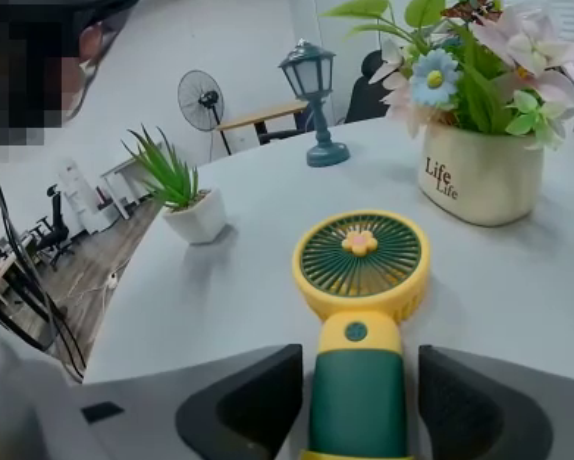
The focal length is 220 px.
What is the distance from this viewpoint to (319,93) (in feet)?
0.972

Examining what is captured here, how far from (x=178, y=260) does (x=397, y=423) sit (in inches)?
9.80

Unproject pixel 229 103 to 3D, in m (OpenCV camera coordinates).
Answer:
(-0.894, -1.780, 3.092)

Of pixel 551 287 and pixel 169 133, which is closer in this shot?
pixel 551 287

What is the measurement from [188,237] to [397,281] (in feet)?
0.746

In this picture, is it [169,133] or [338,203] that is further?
[169,133]

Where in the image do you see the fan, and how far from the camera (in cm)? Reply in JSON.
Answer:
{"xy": [357, 353], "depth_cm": 7.5}

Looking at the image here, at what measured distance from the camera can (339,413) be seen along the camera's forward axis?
61 mm

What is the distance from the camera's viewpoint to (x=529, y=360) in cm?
5.6

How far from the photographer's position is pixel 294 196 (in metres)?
0.289

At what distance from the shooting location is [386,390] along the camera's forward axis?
0.205 ft

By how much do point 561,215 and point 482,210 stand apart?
0.332ft

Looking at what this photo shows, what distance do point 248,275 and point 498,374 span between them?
176 mm

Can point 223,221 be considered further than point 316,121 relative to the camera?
No

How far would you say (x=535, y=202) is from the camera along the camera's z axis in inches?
4.51

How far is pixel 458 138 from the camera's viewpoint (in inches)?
5.12

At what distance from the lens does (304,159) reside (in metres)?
0.407

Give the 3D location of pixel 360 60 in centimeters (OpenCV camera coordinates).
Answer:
(43.7, -121.6, 131.8)
